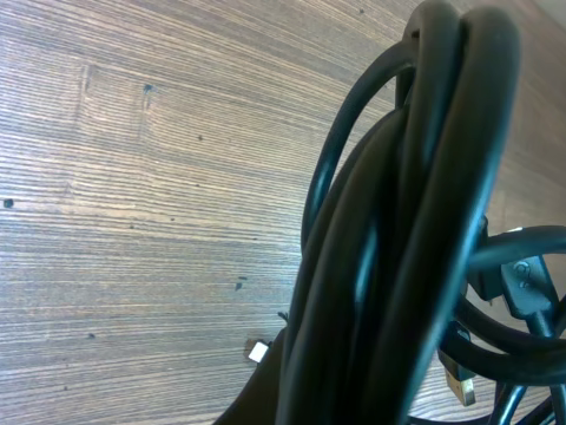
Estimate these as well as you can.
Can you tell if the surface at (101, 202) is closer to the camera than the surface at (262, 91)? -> yep
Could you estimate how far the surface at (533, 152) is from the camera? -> 516mm
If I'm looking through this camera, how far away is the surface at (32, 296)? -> 232mm
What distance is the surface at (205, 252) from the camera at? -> 282mm
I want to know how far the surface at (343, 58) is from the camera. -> 346mm
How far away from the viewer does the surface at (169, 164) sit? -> 270mm
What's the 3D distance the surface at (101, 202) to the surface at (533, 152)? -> 548mm
